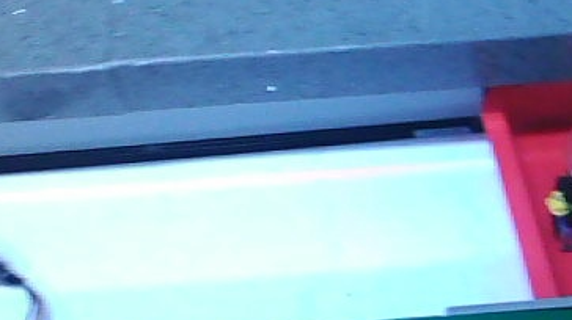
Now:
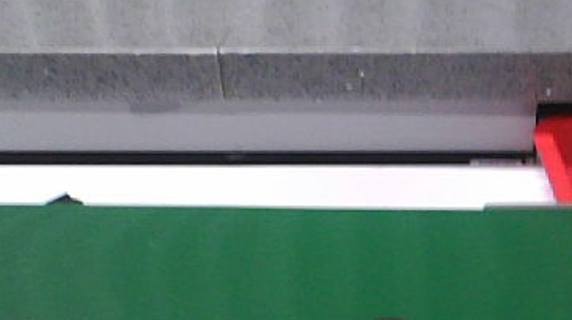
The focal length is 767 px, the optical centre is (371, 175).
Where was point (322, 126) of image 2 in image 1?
[245, 117]
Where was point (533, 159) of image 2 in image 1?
[481, 126]
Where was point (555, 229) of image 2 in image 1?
out of view
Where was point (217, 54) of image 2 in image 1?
[108, 68]
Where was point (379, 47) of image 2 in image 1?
[301, 44]
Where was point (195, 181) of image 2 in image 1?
[110, 194]
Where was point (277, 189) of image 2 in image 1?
[204, 198]
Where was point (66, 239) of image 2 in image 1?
out of view
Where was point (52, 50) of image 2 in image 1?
out of view
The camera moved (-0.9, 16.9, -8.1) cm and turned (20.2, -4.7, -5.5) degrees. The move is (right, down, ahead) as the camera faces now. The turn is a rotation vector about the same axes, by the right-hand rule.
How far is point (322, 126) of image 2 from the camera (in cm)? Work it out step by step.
Match in image 1: (245, 117)
Lens distortion: small
With the camera's turn undone = (245, 117) rotated by (-20.2, 4.7, 5.5) degrees = (299, 383)
Disparity in y = 383 - 126 = 257 px
Pixels from centre = 383 - 175 = 208 px
Depth = (focal length × move down - pixels from centre × move ahead) / disparity = (767 × 16.9 - 208 × (-8.1)) / 257 = (12962.3 - (-1684.8)) / 257 = 14647.1 / 257 = 57.0 cm
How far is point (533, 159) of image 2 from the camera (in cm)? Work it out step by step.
Match in image 1: (481, 126)
Lens distortion: small
With the camera's turn undone = (481, 126) rotated by (-20.2, 4.7, 5.5) degrees = (544, 419)
Disparity in y = 419 - 159 = 260 px
Pixels from centre = 419 - 175 = 244 px
Depth = (focal length × move down - pixels from centre × move ahead) / disparity = (767 × 16.9 - 244 × (-8.1)) / 260 = (12962.3 - (-1976.4)) / 260 = 14938.7 / 260 = 57.5 cm
